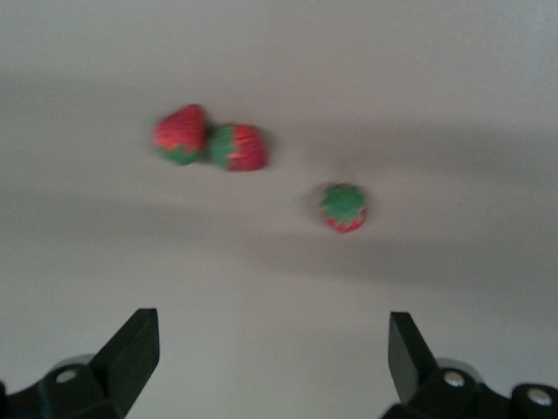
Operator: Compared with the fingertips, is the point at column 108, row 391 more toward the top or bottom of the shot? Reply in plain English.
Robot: The point at column 108, row 391 is nearer the bottom of the shot than the fingertips.
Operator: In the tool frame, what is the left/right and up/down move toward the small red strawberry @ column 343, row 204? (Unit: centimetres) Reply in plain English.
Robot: Go 3.7 cm to the right and 3.0 cm up.
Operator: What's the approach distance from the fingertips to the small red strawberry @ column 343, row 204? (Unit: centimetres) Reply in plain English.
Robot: 9.5 cm forward.
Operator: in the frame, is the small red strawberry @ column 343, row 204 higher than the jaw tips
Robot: Yes.
